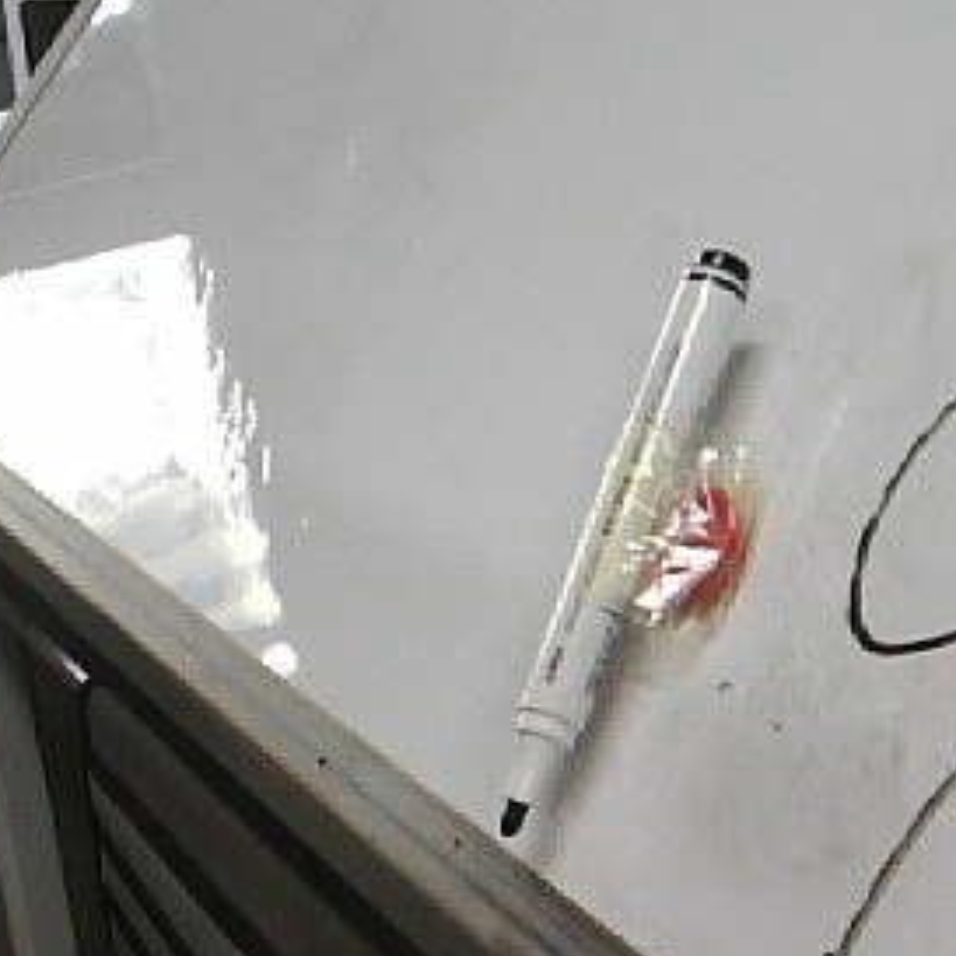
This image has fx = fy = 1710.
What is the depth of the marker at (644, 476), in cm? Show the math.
Actual span ≈ 13.6 cm
Edge pixels: (504, 834), (731, 254)
Apparent span = √((731 − 504)² + (834 − 254)²) = 623 px
Depth = focal length × actual span ÷ apparent span = 1710 × 13.6 ÷ 623 = 37.3 cm
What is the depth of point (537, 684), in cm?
35.9
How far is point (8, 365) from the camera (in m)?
0.710
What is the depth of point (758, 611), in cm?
35.7
